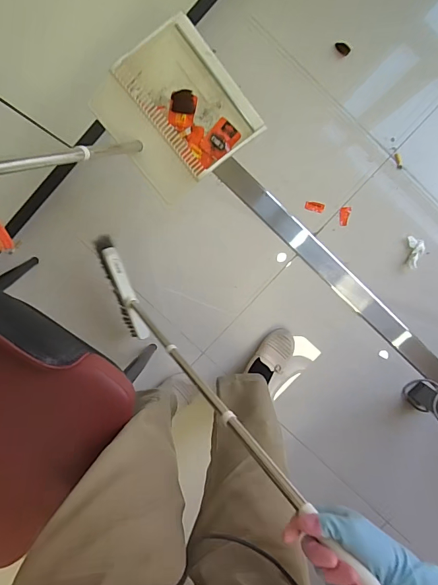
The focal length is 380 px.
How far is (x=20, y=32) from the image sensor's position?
89.4 cm

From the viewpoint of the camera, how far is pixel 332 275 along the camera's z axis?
1146 millimetres

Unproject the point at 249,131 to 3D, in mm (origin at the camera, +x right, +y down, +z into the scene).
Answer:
(60, -320, 748)

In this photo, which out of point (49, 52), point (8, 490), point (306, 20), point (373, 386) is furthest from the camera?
point (373, 386)

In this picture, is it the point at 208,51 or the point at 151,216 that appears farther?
the point at 151,216

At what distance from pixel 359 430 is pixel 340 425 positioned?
0.109 m

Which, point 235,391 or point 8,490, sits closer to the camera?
point 8,490

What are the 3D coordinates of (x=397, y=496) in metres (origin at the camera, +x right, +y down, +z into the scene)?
(0.656, 0.750, 1.387)

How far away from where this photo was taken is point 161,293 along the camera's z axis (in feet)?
3.987

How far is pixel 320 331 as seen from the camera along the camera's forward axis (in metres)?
1.616

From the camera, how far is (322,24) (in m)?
1.080

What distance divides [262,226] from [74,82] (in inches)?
25.43

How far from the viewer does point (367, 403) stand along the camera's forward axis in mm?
1419

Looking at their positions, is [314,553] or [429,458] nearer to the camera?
[314,553]

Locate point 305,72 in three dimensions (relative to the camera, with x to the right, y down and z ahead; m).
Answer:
(0.266, -0.673, 1.158)

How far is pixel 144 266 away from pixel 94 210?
227 mm

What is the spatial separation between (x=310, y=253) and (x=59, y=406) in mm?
802

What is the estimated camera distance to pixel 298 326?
5.625 ft

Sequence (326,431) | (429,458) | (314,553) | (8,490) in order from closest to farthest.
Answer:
(314,553), (8,490), (429,458), (326,431)

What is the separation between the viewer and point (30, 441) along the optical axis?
0.816m

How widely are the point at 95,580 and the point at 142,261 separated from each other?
3.058ft

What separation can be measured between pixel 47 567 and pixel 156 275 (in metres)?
0.877

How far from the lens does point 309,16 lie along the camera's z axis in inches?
42.52
